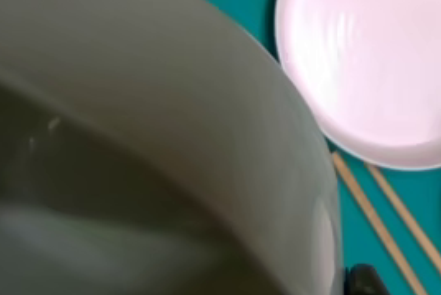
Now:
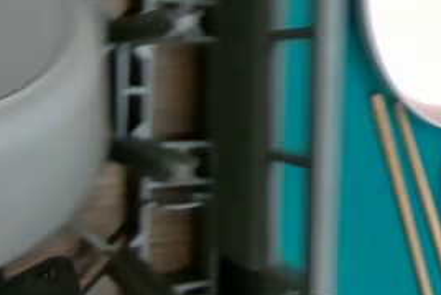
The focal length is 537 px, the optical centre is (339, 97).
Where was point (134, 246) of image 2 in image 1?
out of view
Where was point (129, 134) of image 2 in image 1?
hidden
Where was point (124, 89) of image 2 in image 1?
hidden
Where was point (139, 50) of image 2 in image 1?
hidden
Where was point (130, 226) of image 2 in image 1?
out of view
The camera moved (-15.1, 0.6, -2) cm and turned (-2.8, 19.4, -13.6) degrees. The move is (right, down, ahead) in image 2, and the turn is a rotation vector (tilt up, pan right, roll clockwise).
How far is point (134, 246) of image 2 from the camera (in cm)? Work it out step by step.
In image 1: out of view, so can't triangulate
Depth by eye: about 25.1 cm
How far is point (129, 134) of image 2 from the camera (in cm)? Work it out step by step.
In image 1: hidden, so can't triangulate
Depth by eye: about 24.5 cm
